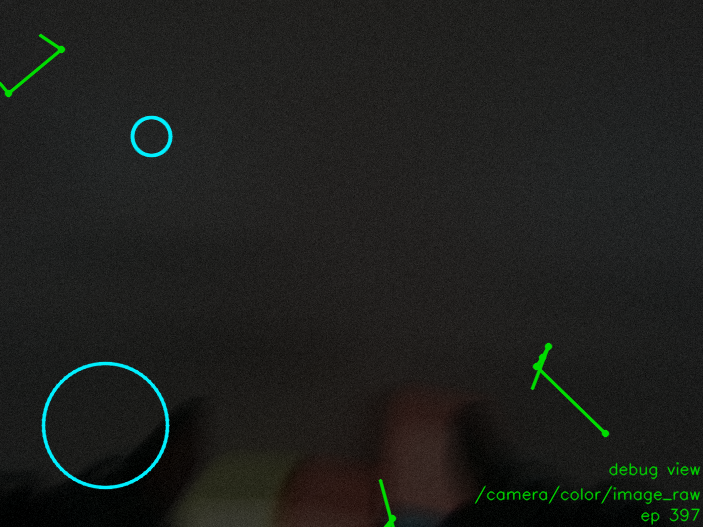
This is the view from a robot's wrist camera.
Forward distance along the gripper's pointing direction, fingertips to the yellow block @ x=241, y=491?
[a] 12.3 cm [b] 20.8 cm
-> [a] 12.3 cm
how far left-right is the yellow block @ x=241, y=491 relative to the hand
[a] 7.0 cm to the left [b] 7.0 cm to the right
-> [a] 7.0 cm to the left
